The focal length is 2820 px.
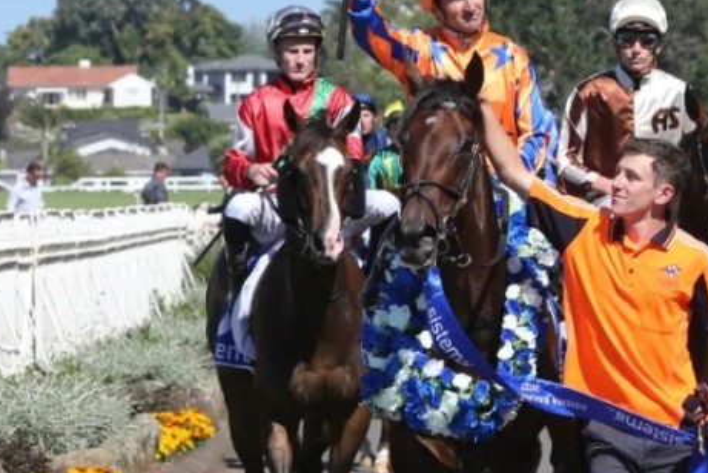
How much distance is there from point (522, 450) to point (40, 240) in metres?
16.1

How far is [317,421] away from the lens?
13286 millimetres

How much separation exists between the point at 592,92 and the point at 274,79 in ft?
5.87

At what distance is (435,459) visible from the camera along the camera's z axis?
10.1 meters

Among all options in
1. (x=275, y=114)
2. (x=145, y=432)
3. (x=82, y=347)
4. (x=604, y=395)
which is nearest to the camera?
(x=604, y=395)

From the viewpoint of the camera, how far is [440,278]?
1005cm

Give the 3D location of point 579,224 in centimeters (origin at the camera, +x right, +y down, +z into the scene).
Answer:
(80, -4, 992)

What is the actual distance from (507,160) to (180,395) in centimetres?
1445

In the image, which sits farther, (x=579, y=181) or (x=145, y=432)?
(x=145, y=432)

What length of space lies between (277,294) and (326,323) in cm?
33

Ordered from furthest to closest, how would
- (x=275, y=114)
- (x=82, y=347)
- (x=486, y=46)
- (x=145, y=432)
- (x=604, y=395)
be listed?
(x=82, y=347)
(x=145, y=432)
(x=275, y=114)
(x=486, y=46)
(x=604, y=395)

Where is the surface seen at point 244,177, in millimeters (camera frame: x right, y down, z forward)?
(-541, -293, 14047)

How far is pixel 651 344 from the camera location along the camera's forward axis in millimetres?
9720

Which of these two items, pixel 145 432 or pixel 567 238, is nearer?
pixel 567 238

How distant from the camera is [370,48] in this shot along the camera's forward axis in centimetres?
1130

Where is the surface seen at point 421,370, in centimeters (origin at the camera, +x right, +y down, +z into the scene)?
(24, 48, 1003)

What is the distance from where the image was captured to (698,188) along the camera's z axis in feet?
43.8

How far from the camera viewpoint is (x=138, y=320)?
34354 mm

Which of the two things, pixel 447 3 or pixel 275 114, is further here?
pixel 275 114

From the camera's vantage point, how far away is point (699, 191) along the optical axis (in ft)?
43.8

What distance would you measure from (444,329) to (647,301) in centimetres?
76

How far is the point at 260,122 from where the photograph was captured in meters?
14.1

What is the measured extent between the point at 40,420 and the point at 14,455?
155 centimetres
